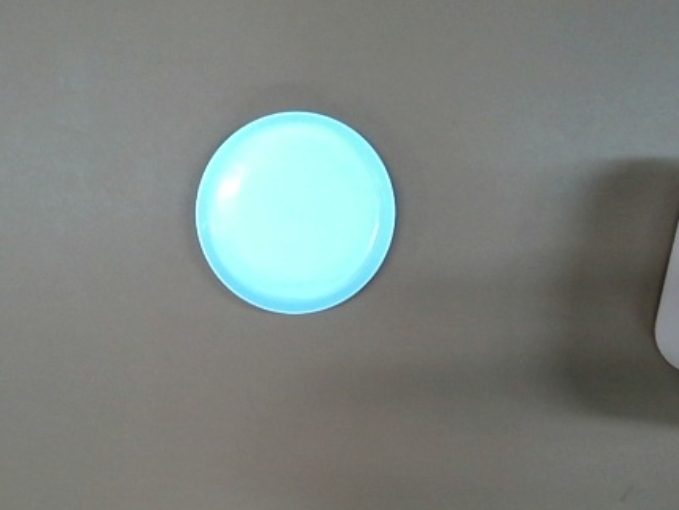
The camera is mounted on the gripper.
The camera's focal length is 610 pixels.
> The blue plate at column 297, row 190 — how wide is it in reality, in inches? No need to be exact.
Roughly 7 in.
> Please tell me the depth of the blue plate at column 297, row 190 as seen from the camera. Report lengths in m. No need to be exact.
Roughly 0.58 m.
